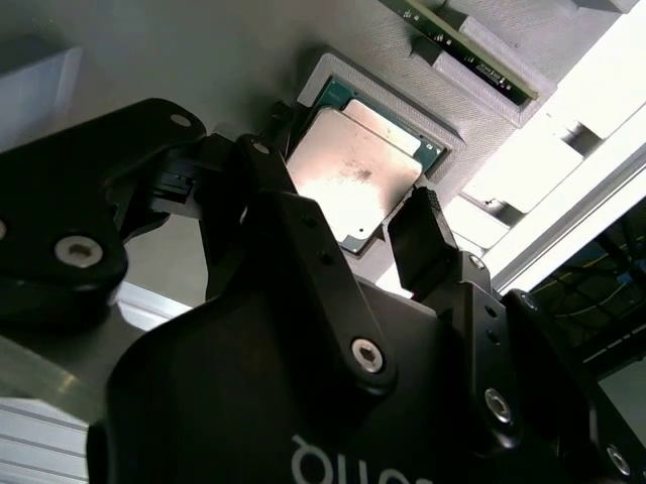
Query: Tell me the distance between the camera and the cpu seen at [358, 171].
A) 64 cm B) 30 cm C) 6 cm D) 14 cm
Result: D
Query: Work out how much farther pixel [201, 264] lies from the camera than pixel [358, 234] does.
A) 6 cm B) 3 cm
Result: B
Query: Which one's further back, pixel [606, 137] or pixel [68, 258]?
A) pixel [606, 137] B) pixel [68, 258]
Result: A
Query: how far between the cpu seen at [358, 171] and pixel [68, 258]
A) 20 cm B) 10 cm
Result: B
Query: i need the depth for pixel [266, 90]
A) 14 cm B) 5 cm C) 3 cm D) 8 cm
Result: A
Query: Tell me the distance between the camera and pixel [500, 199].
A) 34 cm B) 65 cm C) 17 cm
Result: C
Query: Where along the depth axis is pixel [588, 33], counting from the camera?
A) 13 cm B) 24 cm C) 4 cm D) 7 cm
Result: A
